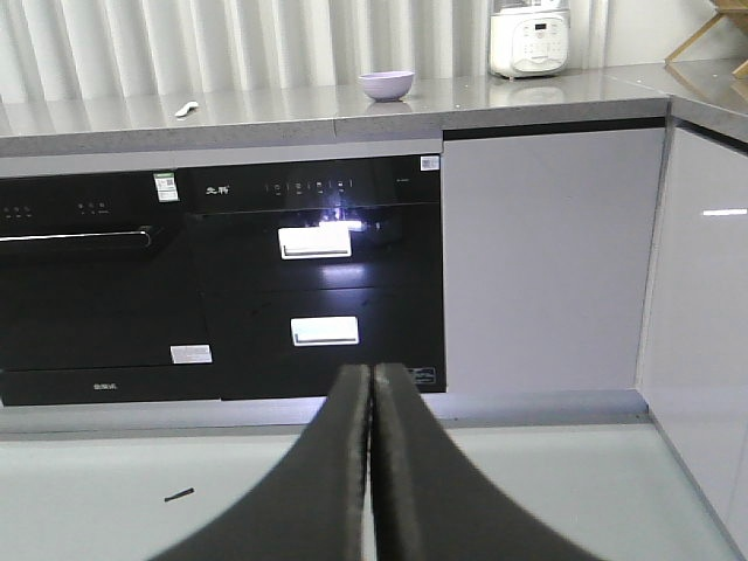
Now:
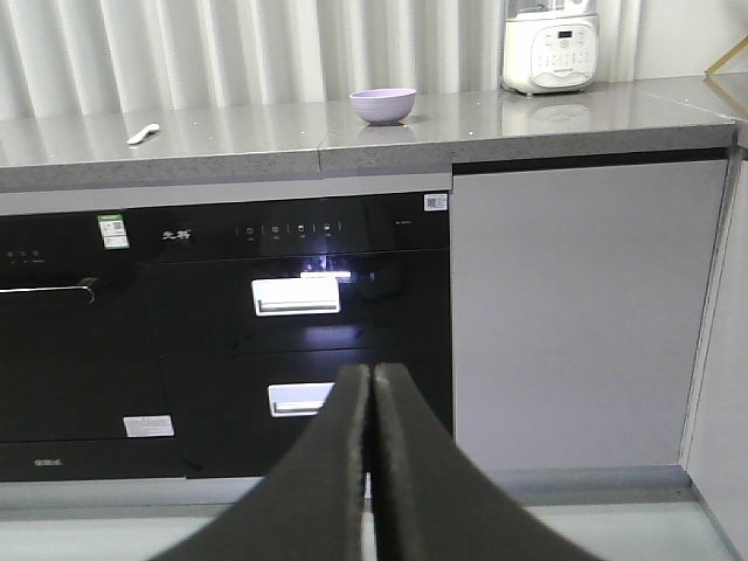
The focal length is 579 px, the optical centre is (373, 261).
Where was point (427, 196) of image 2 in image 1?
[422, 158]
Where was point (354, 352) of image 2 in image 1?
[363, 291]
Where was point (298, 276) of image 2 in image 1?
[317, 225]
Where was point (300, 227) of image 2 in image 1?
[319, 184]
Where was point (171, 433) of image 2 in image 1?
[209, 360]
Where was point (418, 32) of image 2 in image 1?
[417, 25]
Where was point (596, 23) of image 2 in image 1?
[567, 17]
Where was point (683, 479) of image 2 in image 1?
[639, 402]
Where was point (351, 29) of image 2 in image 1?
[359, 23]
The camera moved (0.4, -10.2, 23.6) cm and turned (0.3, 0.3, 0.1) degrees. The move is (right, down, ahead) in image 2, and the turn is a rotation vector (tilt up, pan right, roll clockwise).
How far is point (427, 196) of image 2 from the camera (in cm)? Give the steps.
In image 1: (422, 158)
Lens distortion: small
Corrected for the turn = (422, 158) rotated by (-0.3, -0.3, -0.1) degrees = (419, 161)
Shift in y = 161 - 196 = -35 px
Pixels from centre = 161 - 261 = -100 px
Depth = (focal length · move down - pixels from centre · move ahead) / shift = (579 · (-10.2) - (-100) · 23.6) / (-35) = (-5905.8 - (-2360)) / (-35) = -3545.8 / (-35) = 101.3 cm
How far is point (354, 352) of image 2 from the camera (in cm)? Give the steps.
In image 1: (363, 291)
Lens distortion: small
Corrected for the turn = (363, 291) rotated by (-0.3, -0.3, -0.1) degrees = (360, 294)
Shift in y = 294 - 352 = -58 px
Pixels from centre = 294 - 261 = 33 px
Depth = (focal length · move down - pixels from centre · move ahead) / shift = (579 · (-10.2) - 33 · 23.6) / (-58) = (-5905.8 - 778.8) / (-58) = -6684.6 / (-58) = 115.3 cm
